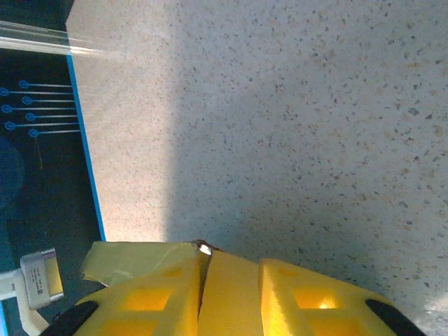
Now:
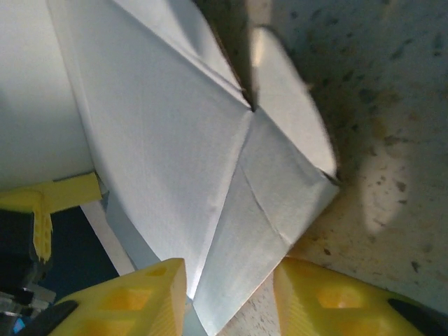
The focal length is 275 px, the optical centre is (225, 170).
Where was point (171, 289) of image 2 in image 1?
on the gripper
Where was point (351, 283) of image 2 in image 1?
on the gripper
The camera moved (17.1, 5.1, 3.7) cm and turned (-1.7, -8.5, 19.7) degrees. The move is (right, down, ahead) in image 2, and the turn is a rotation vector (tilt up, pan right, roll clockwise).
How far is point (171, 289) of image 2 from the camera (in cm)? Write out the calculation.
Same point in image 1: it moves with the camera, so can't triangulate
Depth ≈ 7.5 cm
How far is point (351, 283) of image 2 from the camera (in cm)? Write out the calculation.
Same point in image 1: it moves with the camera, so can't triangulate
Depth ≈ 7.1 cm
